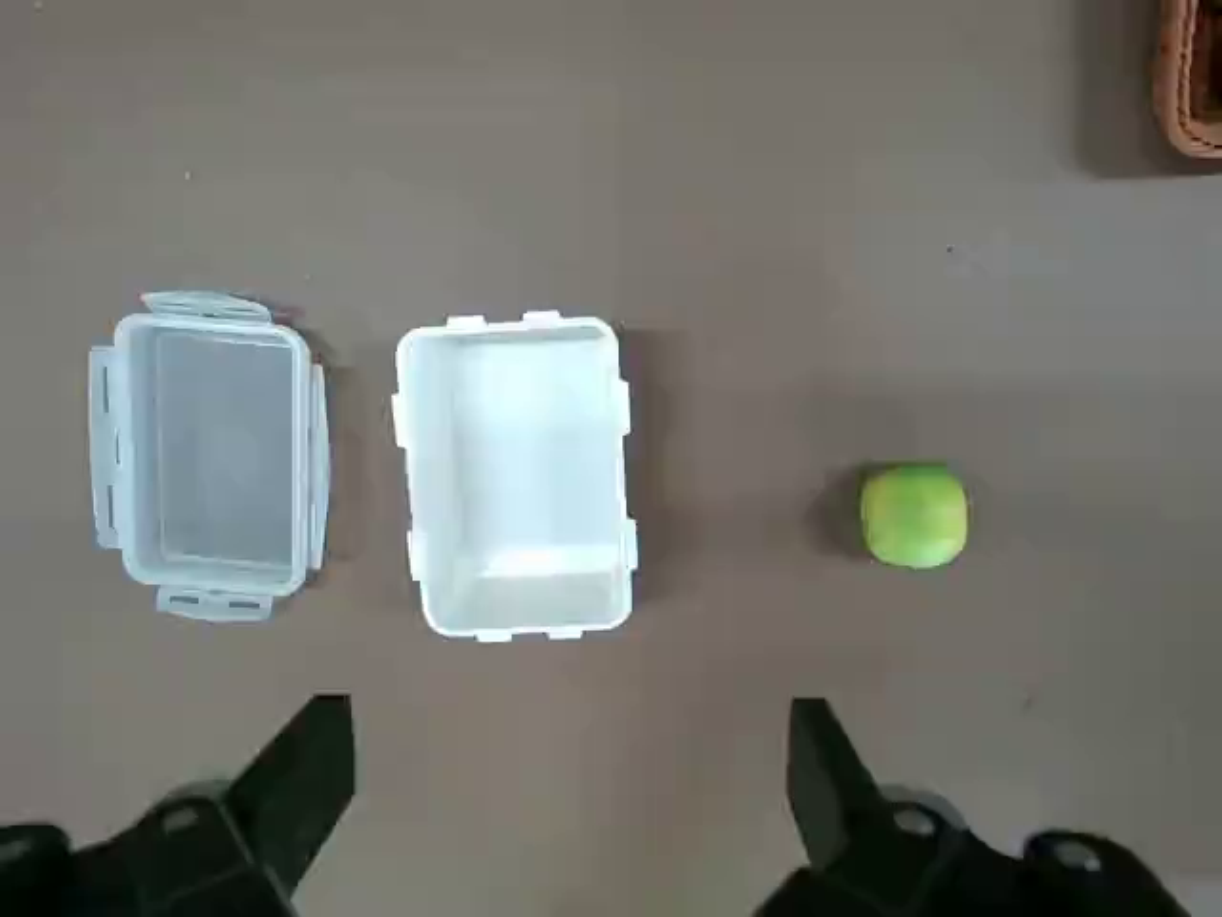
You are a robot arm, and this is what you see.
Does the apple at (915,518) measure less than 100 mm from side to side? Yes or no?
yes

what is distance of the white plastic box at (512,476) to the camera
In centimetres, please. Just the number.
61.6

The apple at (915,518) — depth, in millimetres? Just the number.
549

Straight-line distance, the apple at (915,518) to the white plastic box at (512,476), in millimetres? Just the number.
317

